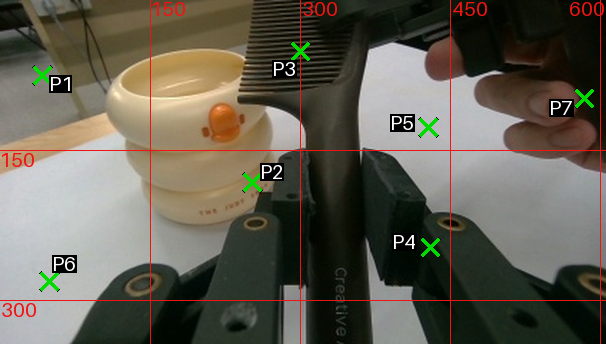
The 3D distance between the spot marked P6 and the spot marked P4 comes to 9 inches.
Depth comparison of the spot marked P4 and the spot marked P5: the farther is the spot marked P5.
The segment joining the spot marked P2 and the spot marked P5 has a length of 8 inches.
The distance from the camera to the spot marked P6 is 8 inches.
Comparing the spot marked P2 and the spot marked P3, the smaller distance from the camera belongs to the spot marked P3.
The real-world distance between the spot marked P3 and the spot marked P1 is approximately 116 inches.
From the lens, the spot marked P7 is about 5 inches away.
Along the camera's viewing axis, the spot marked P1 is 88 inches out.
